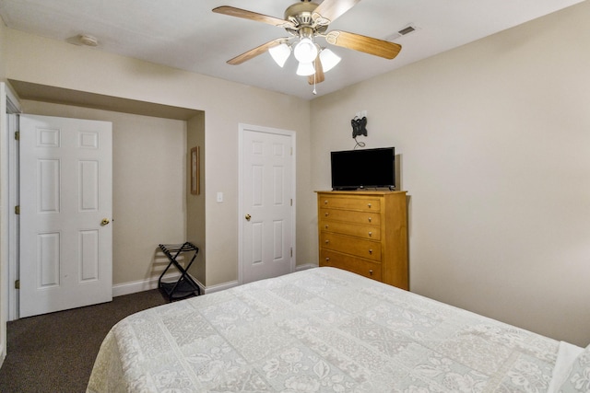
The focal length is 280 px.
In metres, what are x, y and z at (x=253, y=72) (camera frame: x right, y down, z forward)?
(-0.46, -1.41, 3.18)

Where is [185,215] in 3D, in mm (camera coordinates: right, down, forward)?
(-1499, 266, 3869)

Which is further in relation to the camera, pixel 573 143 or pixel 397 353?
pixel 573 143

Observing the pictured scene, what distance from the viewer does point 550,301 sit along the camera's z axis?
2121 millimetres

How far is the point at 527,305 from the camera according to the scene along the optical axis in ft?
7.33

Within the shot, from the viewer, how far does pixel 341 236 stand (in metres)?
3.15

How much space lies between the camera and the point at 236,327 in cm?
128

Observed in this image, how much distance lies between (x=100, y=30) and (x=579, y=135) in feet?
12.3

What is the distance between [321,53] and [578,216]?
2.16 metres

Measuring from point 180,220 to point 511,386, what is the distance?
3.71 metres

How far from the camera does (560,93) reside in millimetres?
2059

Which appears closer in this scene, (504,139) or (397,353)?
(397,353)

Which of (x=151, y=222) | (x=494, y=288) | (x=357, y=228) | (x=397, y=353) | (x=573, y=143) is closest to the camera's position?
(x=397, y=353)

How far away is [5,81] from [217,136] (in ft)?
5.93

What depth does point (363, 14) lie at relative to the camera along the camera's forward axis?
6.93ft

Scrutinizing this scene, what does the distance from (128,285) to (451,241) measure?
144 inches

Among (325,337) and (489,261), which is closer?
(325,337)

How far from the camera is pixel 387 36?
2416 millimetres

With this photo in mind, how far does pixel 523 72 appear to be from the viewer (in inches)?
88.0

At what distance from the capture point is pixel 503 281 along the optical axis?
2.36 m

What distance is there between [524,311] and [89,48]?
4424mm

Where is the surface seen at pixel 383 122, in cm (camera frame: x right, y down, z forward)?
(101, -85, 325)

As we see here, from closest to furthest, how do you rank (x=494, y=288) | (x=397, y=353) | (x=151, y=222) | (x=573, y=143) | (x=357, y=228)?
(x=397, y=353) < (x=573, y=143) < (x=494, y=288) < (x=357, y=228) < (x=151, y=222)
